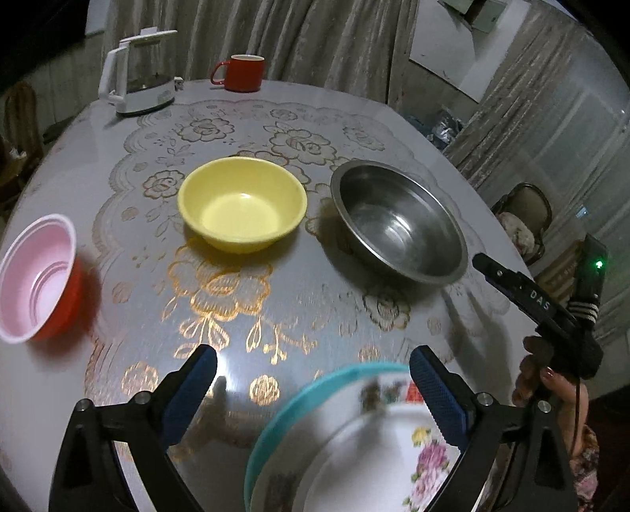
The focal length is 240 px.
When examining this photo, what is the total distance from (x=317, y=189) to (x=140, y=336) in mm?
251

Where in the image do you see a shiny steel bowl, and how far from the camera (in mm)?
(398, 225), 305 mm

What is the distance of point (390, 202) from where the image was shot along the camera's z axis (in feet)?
0.988

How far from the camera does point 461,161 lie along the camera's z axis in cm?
198.2

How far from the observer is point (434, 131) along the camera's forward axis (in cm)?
214.2

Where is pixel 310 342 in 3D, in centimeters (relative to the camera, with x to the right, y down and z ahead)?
(-0.4, 6.8, 18.3)

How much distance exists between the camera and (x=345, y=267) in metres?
0.237

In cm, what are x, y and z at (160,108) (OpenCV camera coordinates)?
(-29.8, -29.8, 34.2)

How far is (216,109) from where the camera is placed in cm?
37.4

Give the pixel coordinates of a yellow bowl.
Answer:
(242,204)

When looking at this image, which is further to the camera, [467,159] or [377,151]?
[467,159]

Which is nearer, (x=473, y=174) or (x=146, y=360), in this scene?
(x=146, y=360)

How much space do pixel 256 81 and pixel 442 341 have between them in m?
0.611

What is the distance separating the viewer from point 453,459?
0.121m

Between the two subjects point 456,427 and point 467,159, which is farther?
point 467,159

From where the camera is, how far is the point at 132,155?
0.250m

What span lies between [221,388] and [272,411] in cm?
4.0

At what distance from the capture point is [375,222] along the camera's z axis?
29.2 centimetres

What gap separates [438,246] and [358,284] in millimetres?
120
